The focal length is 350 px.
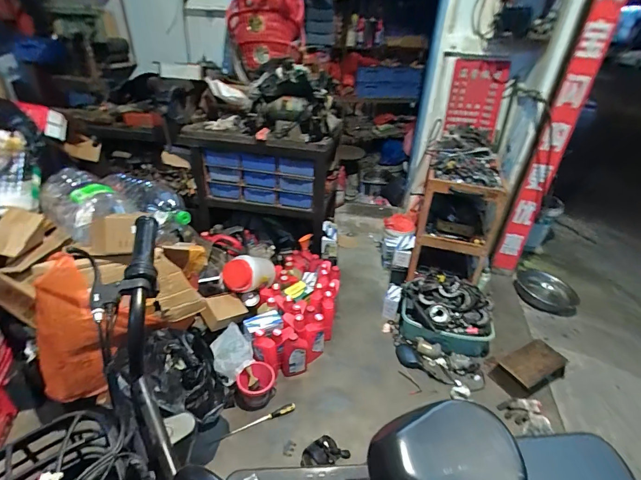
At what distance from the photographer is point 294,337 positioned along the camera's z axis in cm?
155.6

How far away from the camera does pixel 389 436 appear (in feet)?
2.388

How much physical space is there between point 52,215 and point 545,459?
1907 millimetres

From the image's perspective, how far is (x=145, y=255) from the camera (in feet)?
1.946

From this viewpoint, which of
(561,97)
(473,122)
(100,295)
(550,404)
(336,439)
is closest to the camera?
(100,295)

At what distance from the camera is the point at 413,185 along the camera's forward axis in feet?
8.360

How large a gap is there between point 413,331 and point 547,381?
0.658m

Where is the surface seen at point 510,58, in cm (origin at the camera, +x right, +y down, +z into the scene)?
(112.2, -107.3, 207.9)

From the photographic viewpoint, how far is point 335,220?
2.739 metres

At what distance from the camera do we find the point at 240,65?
6.140 ft

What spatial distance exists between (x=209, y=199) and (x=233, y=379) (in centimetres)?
108.3

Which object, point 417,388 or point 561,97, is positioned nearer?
point 417,388

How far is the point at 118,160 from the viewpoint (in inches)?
82.50

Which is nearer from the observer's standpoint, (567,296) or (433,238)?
(433,238)

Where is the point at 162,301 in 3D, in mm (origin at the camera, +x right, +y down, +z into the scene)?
(-581, 226, 1299)

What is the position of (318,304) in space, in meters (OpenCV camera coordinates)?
(-0.011, 0.329, 1.806)

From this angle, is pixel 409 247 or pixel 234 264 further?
pixel 409 247

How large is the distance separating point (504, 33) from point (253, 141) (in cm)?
156.2

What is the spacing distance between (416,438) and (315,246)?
1.705m

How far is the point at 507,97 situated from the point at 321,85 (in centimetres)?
125.7

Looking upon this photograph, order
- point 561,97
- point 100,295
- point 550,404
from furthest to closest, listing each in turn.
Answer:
point 561,97 → point 550,404 → point 100,295

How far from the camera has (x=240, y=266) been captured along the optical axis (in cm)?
171.3

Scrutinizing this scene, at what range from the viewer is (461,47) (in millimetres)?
2064
